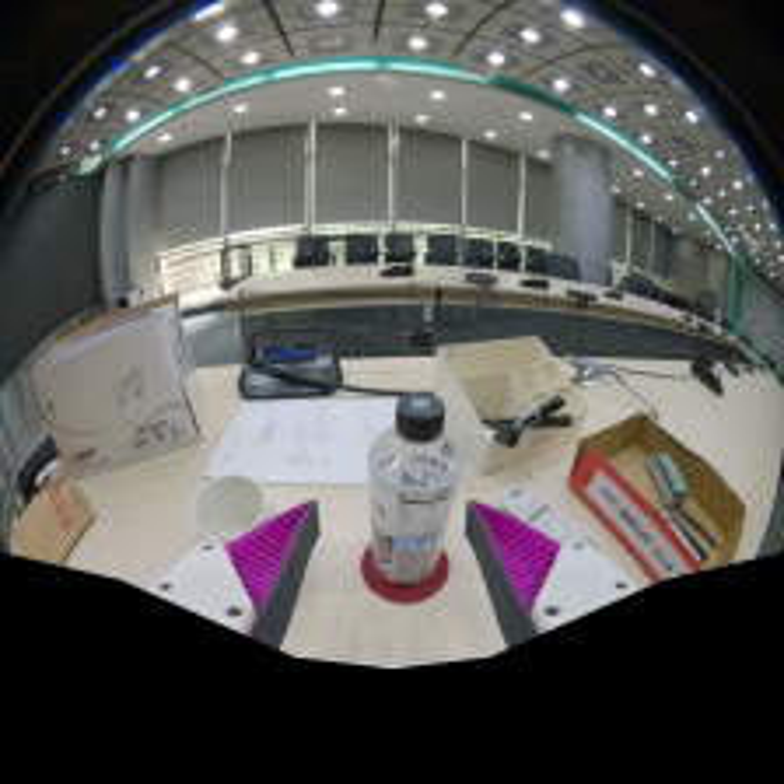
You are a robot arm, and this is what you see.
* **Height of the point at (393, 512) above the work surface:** 12.7 cm
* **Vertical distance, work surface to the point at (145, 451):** 1.8 cm
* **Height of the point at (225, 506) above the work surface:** 5.7 cm
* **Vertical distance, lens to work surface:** 29.4 cm
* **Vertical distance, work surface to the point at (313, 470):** 0.0 cm
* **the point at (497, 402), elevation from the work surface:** 4.2 cm
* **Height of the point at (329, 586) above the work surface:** 0.0 cm
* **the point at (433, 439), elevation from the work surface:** 17.6 cm
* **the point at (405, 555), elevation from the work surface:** 7.1 cm
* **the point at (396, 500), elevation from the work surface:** 14.0 cm
